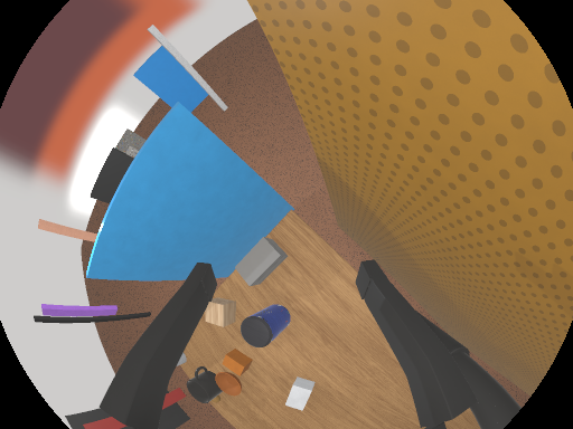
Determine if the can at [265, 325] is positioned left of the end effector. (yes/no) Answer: yes
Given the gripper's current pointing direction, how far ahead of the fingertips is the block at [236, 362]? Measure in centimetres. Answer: 6.8 cm
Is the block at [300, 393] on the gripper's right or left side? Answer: right
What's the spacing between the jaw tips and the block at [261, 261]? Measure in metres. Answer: 0.281 m
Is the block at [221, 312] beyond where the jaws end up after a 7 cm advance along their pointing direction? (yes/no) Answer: yes
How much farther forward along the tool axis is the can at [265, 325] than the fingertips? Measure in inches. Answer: 3.3 in
